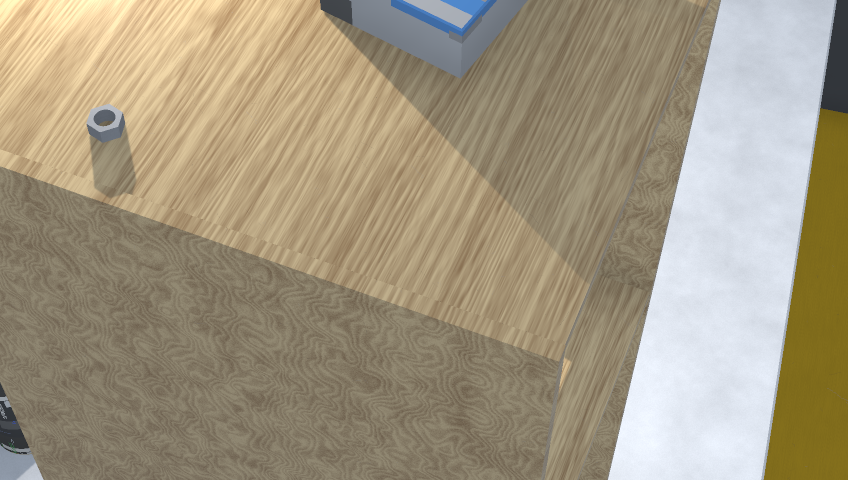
Which one is more distant from the lens: the spot at column 217, row 429 or the spot at column 428, row 282? -> spot at column 217, row 429
Could you estimate how far the nut seen at column 103, row 116 is from the camera, in mm? Roughly is fine. Leave out the unit. -> 593
Please report the distance between the lens and the spot at column 412, row 149. Answer in mm. Roughly is fine. Leave out the unit. -> 588
Pick the nearer of the spot at column 830, row 362 and the spot at column 621, row 173. -> spot at column 621, row 173
what depth is the spot at column 480, row 205 at
Answer in mm. Roughly is fine. Leave out the unit. -> 572
How far does the camera sit from the spot at column 568, row 360, in mm? Roughly is fine. Leave out the unit. -> 848
